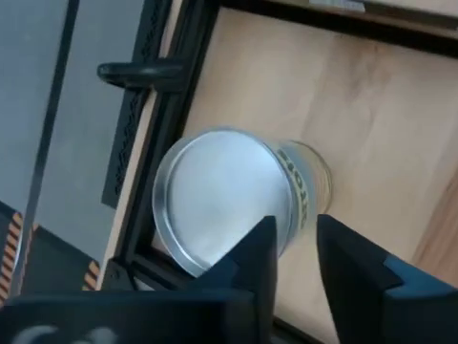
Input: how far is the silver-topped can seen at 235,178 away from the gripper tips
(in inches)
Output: Roughly 1.3 inches.
